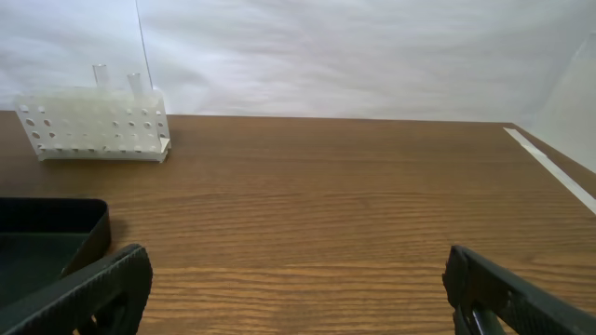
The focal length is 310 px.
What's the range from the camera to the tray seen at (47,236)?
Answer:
Roughly 12.4 inches.
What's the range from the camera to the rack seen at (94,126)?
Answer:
Roughly 16.4 inches.
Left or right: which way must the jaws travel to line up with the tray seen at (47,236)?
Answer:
Hmm, left.
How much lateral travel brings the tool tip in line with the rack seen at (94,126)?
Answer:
I'd say 11.9 inches left.
